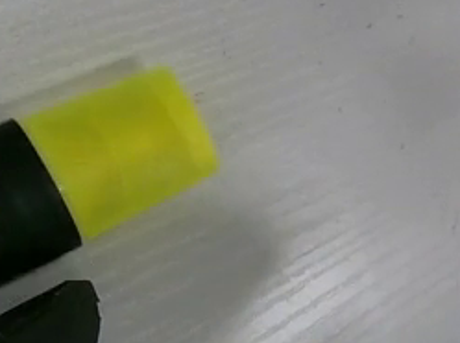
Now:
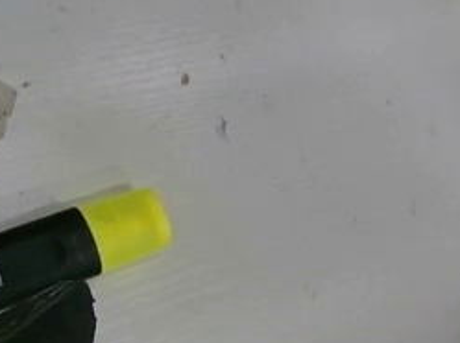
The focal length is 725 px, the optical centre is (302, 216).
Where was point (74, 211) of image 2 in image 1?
[12, 129]
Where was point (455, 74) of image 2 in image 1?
out of view
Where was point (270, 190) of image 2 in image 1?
[392, 43]
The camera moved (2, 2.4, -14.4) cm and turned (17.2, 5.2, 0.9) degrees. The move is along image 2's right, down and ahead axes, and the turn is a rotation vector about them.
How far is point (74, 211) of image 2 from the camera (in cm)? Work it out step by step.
In image 1: (12, 129)
Lens distortion: small
Corrected for the turn = (12, 129) rotated by (-17.2, -5.2, -0.9) degrees = (-71, 355)
Disparity in x = -71 - 74 = -145 px
Pixels from centre = -71 - 302 = -373 px
Depth = (focal length · move right - pixels from centre · move ahead) / disparity = (725 · 2 - (-373) · (-14.4)) / (-145) = (1450 - 5371.2) / (-145) = -3921.2 / (-145) = 27.0 cm
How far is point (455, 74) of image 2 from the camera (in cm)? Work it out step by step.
In image 1: out of view, so can't triangulate
Depth by eye ≈ 43.2 cm
